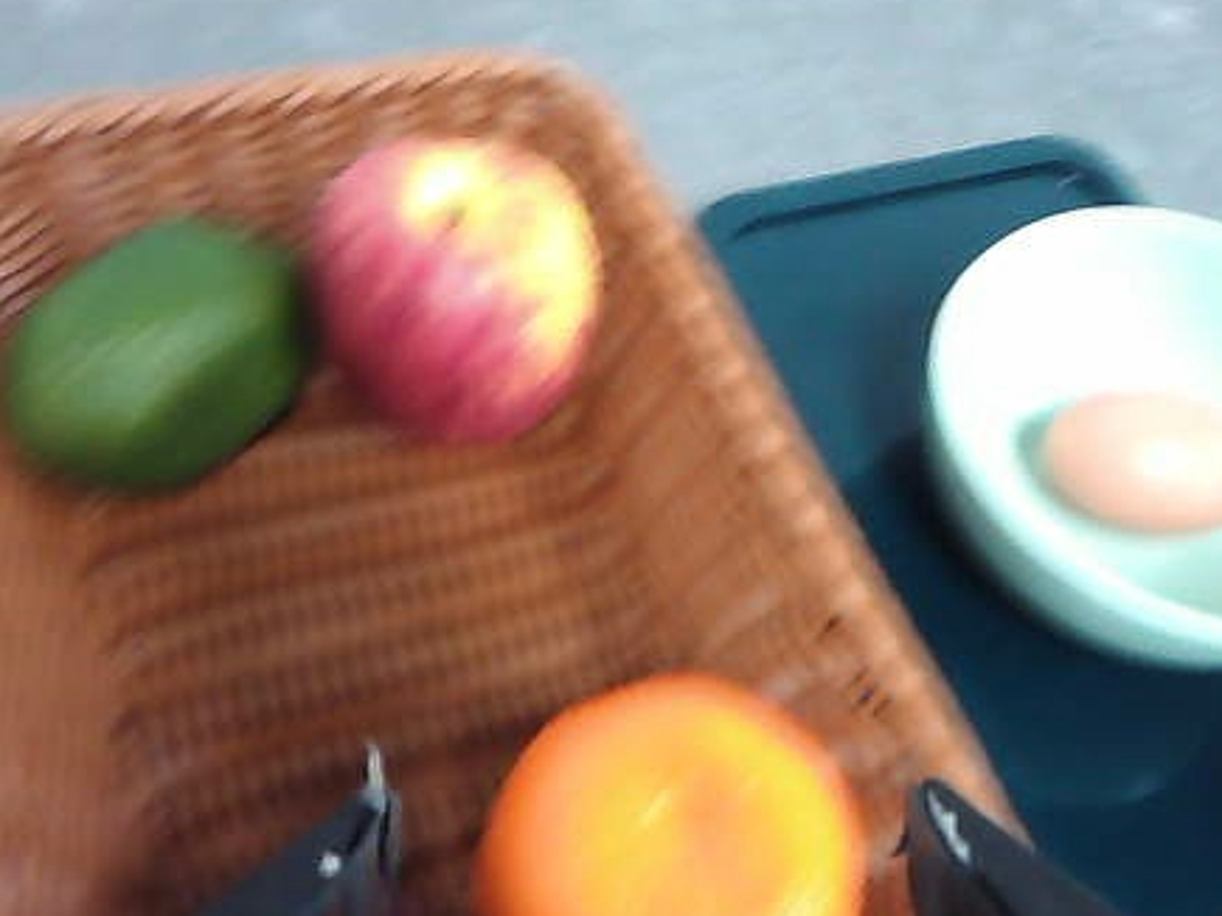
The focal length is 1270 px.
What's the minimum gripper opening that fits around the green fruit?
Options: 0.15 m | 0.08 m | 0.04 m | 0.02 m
0.08 m
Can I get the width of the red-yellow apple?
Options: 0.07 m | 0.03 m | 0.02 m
0.07 m
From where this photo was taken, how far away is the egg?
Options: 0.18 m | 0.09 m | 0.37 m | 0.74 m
0.37 m
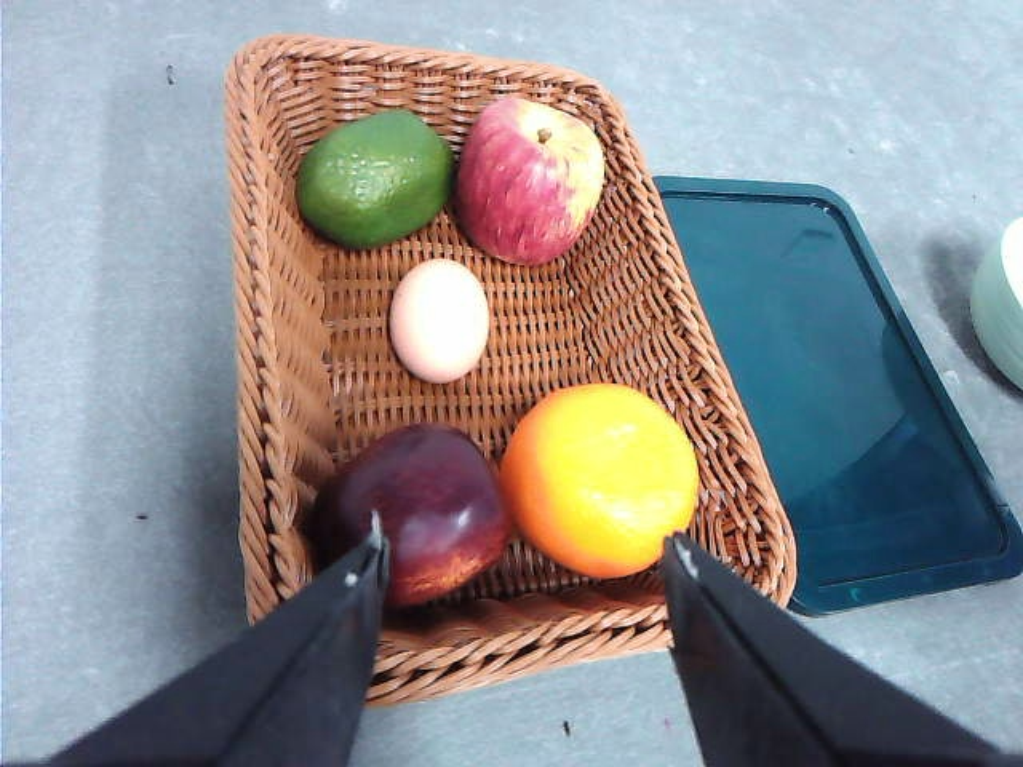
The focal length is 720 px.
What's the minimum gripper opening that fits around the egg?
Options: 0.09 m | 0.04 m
0.04 m
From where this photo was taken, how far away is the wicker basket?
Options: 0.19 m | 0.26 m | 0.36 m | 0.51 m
0.36 m
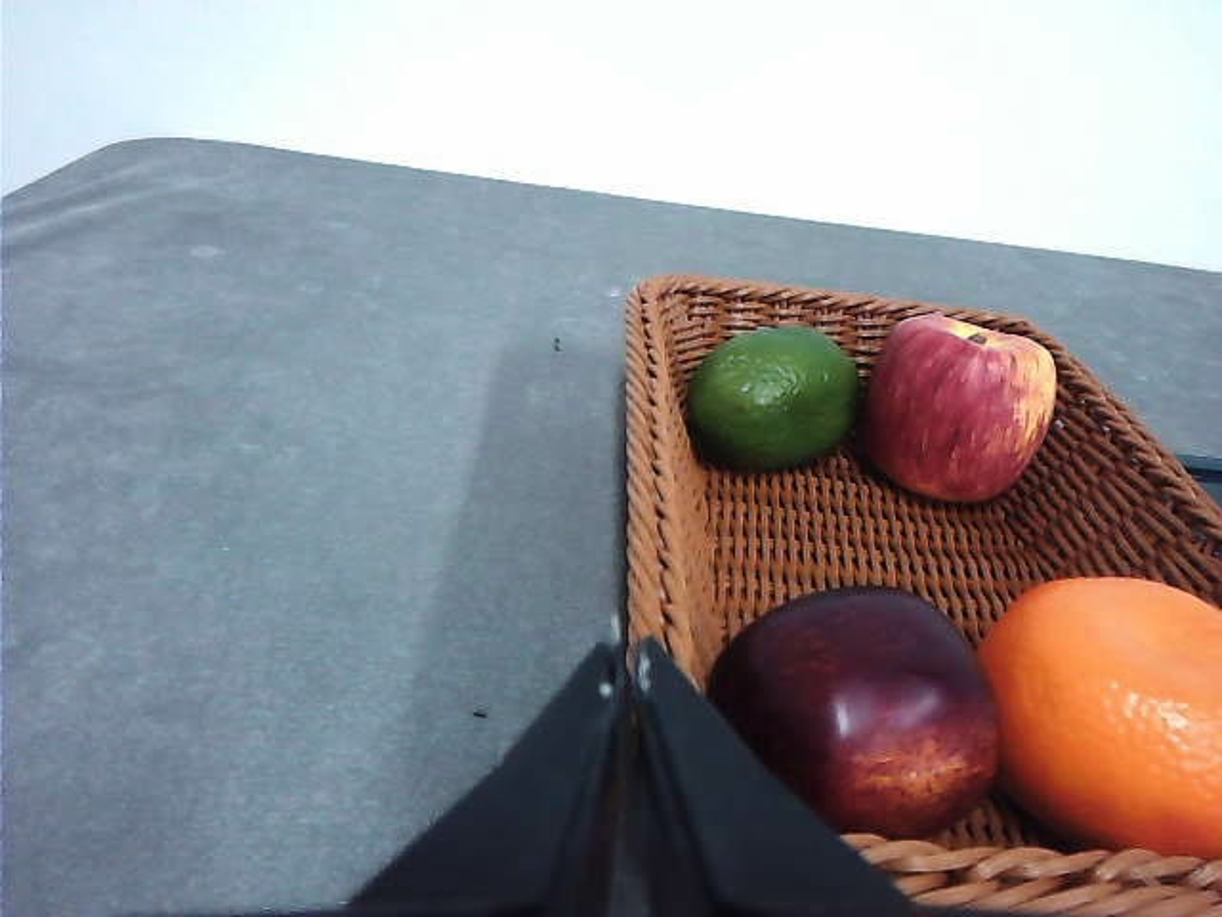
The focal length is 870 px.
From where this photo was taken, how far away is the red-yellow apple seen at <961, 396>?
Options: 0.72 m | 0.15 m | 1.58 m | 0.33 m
0.33 m
